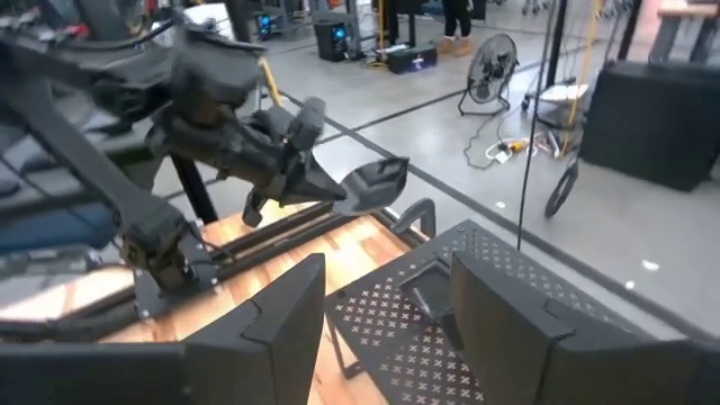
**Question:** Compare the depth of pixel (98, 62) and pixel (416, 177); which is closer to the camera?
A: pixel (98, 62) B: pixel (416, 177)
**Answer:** A

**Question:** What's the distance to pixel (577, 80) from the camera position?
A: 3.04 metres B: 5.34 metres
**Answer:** A

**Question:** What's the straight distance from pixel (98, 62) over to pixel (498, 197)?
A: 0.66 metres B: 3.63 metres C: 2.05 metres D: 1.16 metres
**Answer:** C

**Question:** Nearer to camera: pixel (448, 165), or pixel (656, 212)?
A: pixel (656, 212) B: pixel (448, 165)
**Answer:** A

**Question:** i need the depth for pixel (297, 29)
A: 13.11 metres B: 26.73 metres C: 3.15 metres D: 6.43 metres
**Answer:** D

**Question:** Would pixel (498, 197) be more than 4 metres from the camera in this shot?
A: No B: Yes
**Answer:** A

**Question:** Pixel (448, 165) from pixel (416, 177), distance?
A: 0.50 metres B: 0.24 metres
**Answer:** B

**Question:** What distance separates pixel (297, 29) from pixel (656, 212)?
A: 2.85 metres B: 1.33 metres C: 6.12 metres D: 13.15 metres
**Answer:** C

